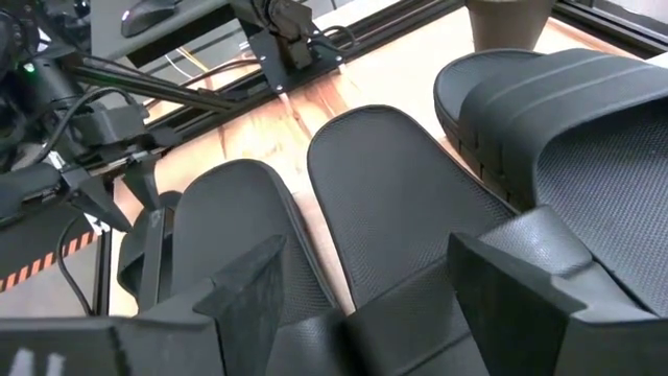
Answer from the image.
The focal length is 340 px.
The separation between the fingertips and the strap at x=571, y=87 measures 130 millimeters.
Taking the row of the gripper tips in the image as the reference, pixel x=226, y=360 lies below it.
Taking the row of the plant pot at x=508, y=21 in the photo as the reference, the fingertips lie below it.
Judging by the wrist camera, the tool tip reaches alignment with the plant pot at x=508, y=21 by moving up.
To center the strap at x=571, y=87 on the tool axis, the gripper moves 100 millimeters to the right and 45 millimeters up.
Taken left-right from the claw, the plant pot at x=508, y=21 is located 199 millimeters to the right.
